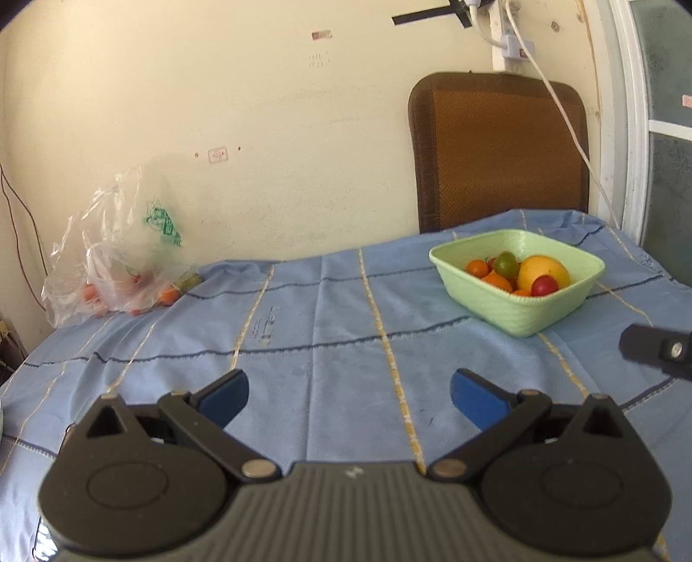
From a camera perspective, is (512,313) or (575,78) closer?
(512,313)

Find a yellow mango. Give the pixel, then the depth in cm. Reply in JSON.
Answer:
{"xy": [543, 270], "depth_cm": 28.1}

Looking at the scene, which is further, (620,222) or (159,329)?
(620,222)

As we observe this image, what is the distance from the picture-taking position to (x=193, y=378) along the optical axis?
29.3 centimetres

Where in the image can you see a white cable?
[573, 135]

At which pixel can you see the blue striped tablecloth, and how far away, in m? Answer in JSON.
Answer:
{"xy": [325, 311], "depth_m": 0.385}

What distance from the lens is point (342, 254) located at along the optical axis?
1.791ft

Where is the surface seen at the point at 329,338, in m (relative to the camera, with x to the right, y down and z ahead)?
(-0.025, 0.043, 0.333)

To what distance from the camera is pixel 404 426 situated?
221 mm

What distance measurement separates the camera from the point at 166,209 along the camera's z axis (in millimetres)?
492

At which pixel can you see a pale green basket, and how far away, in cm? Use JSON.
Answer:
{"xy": [526, 318], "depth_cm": 26.6}

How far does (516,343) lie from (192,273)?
1.681 ft

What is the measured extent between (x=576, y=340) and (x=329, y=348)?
25.1 centimetres

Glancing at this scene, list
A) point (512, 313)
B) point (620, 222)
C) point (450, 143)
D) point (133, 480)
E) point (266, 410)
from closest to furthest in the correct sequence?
point (133, 480) < point (266, 410) < point (512, 313) < point (450, 143) < point (620, 222)

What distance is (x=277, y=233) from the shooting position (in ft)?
1.776

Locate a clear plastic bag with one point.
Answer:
[117, 260]

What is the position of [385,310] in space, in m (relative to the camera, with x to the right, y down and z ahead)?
(0.035, 0.015, 0.369)

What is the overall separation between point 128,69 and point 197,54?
0.484 ft

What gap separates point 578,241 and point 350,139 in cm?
43.2

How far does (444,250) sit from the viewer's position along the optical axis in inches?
15.31

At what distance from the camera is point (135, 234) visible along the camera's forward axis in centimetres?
44.5

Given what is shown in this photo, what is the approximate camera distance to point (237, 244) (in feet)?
1.781

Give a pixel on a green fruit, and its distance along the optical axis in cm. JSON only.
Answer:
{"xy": [506, 264], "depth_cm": 31.1}
